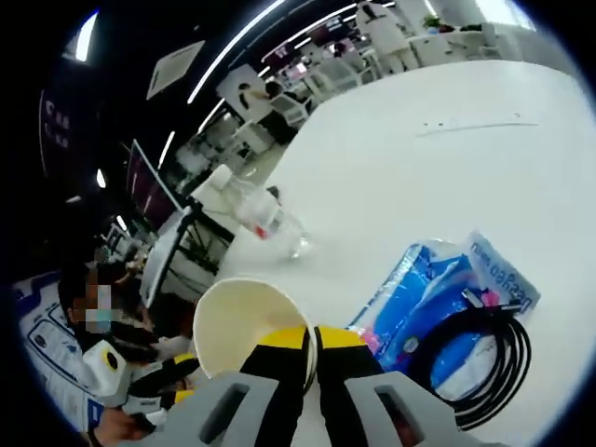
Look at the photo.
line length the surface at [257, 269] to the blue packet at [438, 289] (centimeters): 30.8
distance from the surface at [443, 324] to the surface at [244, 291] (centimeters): 15.1
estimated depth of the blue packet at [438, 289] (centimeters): 12.9
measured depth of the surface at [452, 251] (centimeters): 13.3
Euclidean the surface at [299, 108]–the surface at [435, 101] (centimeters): 232.9
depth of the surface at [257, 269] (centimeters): 36.2
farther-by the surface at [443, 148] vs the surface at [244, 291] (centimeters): 14.1
